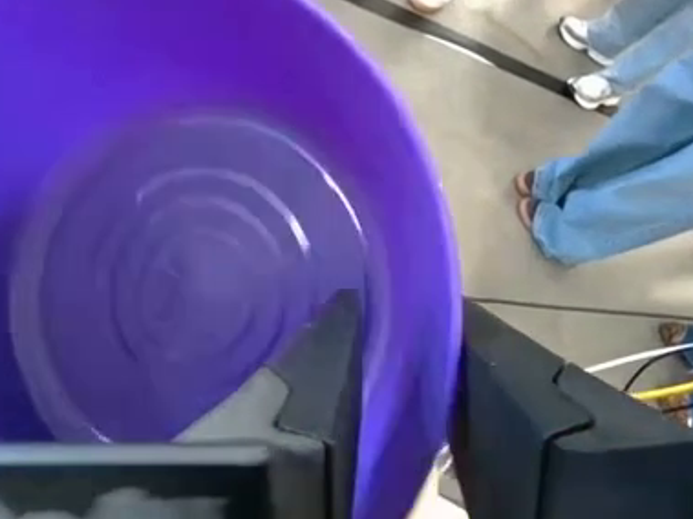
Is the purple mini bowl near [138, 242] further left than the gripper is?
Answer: Yes.
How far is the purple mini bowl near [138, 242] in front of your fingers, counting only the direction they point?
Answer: That'd be 3 cm.
